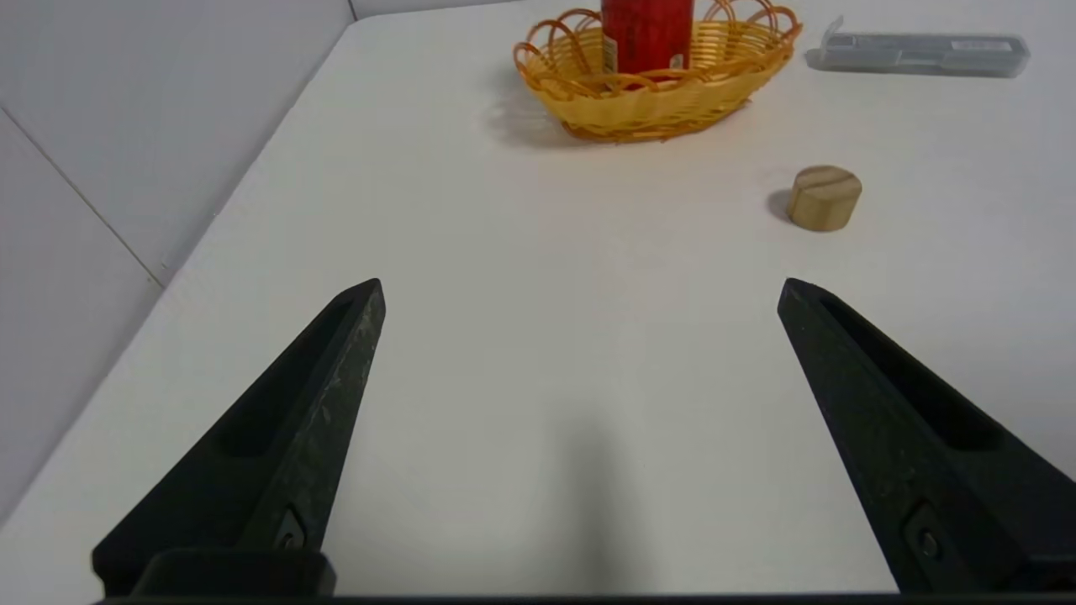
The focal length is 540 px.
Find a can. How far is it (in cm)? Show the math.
Position in the image: (644, 23)
Opposite edges: (603, 36), (690, 36)
Size in the image = 690 - 603 = 87 px
Real size ≈ 5.5 cm
Depth = focal length · real size / size in the image = 540 · 5.5 / 87 = 34.1 cm
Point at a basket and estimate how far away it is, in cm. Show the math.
Position in the image: (618, 107)
Opposite edges: (524, 80), (785, 63)
Size in the image = √((785 - 524)² + (80 - 63)²) = 262 px
Real size ≈ 15.9 cm
Depth = focal length · real size / size in the image = 540 · 15.9 / 262 = 32.8 cm
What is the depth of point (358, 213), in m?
0.340
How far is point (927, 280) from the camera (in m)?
0.254
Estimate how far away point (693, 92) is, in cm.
32.1
